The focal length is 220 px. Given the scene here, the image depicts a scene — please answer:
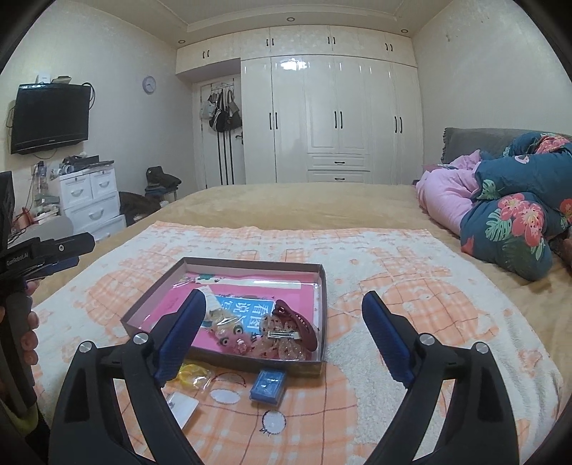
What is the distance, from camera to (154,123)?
83.79 inches

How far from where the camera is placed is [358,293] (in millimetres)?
371

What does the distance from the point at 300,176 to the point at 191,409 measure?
8.921 ft

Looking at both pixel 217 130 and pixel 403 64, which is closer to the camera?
pixel 403 64

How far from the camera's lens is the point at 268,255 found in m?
0.53

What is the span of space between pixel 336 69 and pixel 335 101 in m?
0.47

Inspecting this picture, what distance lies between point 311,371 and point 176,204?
3.961ft

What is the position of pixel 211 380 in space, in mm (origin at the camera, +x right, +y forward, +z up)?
(-90, 220, -180)

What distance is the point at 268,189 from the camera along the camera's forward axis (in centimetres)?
150.3

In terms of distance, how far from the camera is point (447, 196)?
2.140 ft

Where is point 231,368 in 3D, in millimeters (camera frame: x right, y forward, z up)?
(-67, 239, -171)

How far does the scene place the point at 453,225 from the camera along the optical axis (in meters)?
0.59

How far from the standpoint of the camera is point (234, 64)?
231.0 centimetres

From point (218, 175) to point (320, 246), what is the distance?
316.2 centimetres

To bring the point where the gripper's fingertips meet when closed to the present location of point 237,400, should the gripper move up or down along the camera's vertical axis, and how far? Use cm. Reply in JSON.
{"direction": "down", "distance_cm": 15.3}

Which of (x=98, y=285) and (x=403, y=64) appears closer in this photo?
(x=98, y=285)

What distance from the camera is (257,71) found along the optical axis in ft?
7.33

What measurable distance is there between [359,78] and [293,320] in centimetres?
296.0

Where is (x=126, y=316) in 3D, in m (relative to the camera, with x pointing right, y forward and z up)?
(-0.252, 0.267, -0.129)

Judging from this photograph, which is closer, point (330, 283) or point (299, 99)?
point (330, 283)

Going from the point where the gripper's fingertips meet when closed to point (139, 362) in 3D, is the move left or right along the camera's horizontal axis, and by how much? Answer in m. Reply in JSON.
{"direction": "left", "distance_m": 0.051}

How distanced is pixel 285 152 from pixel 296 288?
2.48m

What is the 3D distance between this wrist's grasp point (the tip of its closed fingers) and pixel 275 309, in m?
0.20

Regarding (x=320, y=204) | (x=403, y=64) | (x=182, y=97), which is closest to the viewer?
(x=320, y=204)

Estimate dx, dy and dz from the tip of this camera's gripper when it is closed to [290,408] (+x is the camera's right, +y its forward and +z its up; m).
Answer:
(0.006, 0.056, -0.152)

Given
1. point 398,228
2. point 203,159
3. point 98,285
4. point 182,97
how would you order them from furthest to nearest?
1. point 203,159
2. point 182,97
3. point 398,228
4. point 98,285

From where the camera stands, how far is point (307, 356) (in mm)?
241
